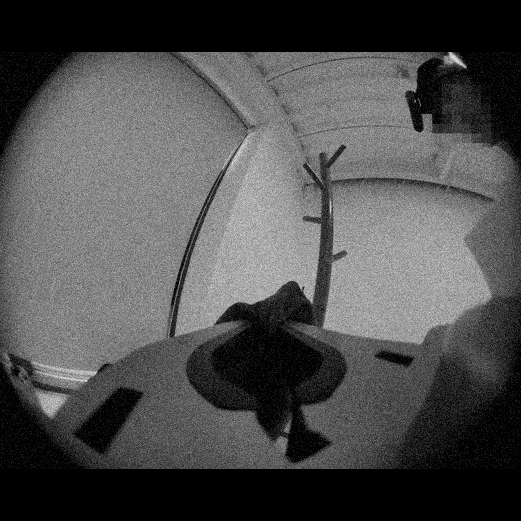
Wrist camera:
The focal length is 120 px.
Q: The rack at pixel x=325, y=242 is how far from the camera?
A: 10.6 in
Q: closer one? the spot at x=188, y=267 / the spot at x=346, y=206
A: the spot at x=188, y=267
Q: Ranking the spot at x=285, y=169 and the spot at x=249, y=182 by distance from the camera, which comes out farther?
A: the spot at x=285, y=169
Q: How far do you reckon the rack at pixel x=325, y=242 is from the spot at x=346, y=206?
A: 52.8 in
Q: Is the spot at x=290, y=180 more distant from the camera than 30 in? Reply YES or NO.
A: YES
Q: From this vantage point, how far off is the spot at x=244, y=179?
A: 22.3 in
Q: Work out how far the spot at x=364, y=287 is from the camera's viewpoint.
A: 36.5 in
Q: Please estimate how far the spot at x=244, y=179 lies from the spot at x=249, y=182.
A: 1.8 in
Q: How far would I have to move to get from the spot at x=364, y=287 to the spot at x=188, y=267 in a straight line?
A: 55.0 in
